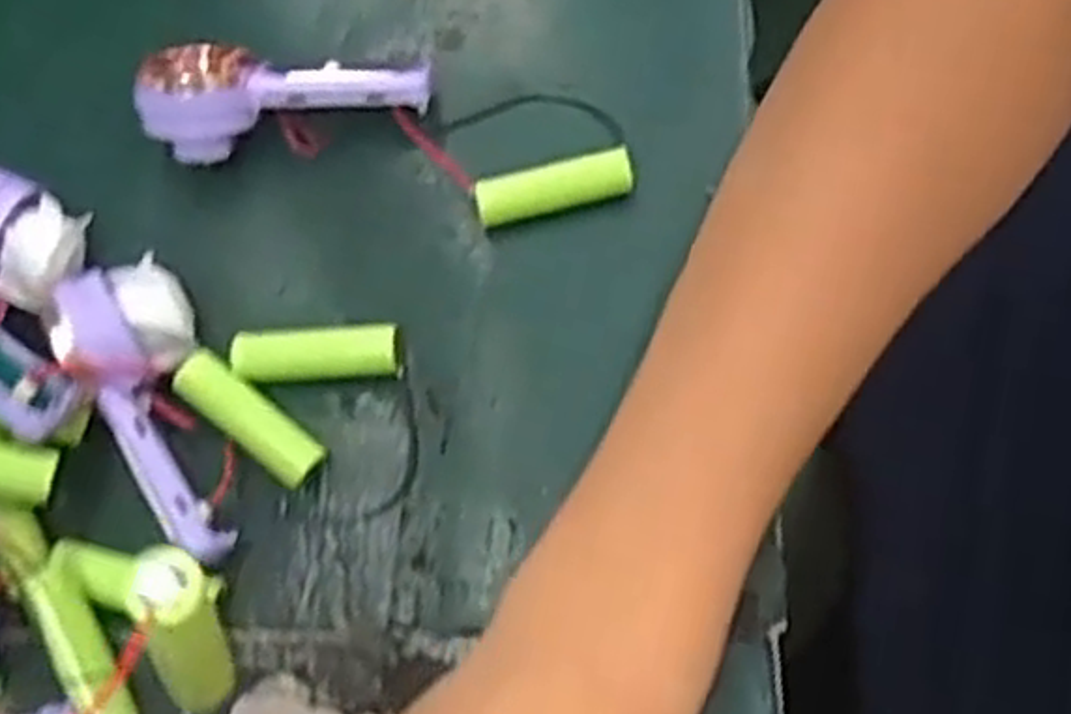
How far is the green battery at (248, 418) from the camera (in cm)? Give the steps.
Opposite edges: (182, 362), (313, 473)
Real size ≈ 5.1 cm
Size in pixels = sqrt((313 - 182)^2 + (473 - 362)^2) = 172 px
Focal length ≈ 1250 px
Distance from the camera = focal length * real size / size in pixels = 1250 * 5.1 / 172 = 37.1 cm
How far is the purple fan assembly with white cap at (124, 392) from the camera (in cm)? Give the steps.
Opposite edges: (136, 263), (209, 565)
Real size ≈ 8.8 cm
Size in pixels = sqrt((209 - 136)^2 + (565 - 263)^2) = 311 px
Distance from the camera = focal length * real size / size in pixels = 1250 * 8.8 / 311 = 35.4 cm
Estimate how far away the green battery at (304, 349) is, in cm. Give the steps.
Opposite edges: (228, 361), (400, 350)
Real size ≈ 5.2 cm
Size in pixels = sqrt((400 - 228)^2 + (361 - 350)^2) = 172 px
Distance from the camera = focal length * real size / size in pixels = 1250 * 5.2 / 172 = 37.8 cm
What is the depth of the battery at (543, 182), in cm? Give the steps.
Opposite edges: (475, 207), (633, 168)
Real size ≈ 5.1 cm
Size in pixels = sqrt((633 - 475)^2 + (207 - 168)^2) = 163 px
Distance from the camera = focal length * real size / size in pixels = 1250 * 5.1 / 163 = 39.1 cm
